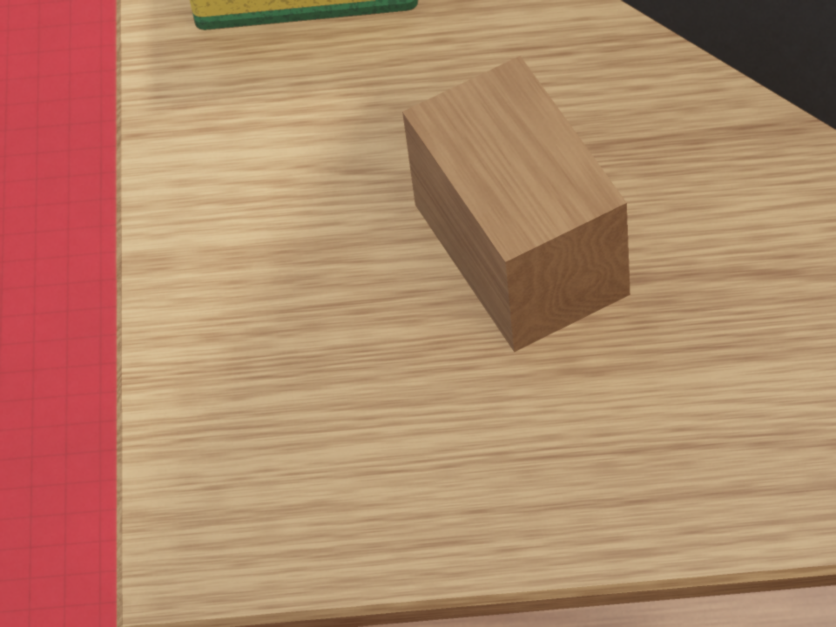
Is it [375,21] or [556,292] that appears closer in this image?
[556,292]

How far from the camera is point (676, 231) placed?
0.940m

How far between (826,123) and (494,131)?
0.382 feet

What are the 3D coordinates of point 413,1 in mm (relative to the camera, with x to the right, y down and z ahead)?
(-2, -101, 992)

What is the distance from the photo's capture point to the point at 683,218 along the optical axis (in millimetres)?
942

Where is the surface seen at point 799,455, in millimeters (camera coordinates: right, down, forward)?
(111, 41, 893)

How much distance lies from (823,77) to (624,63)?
2.73 inches

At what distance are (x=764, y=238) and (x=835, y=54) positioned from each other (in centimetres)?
5.9

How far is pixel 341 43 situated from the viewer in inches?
39.00

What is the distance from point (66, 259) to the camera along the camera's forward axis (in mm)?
1820

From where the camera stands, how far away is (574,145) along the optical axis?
0.901m

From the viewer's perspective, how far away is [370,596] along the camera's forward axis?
0.878 metres

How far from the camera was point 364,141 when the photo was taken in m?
0.968

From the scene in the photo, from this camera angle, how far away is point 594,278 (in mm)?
911

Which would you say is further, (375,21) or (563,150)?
(375,21)

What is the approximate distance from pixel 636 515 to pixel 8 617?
0.861 m
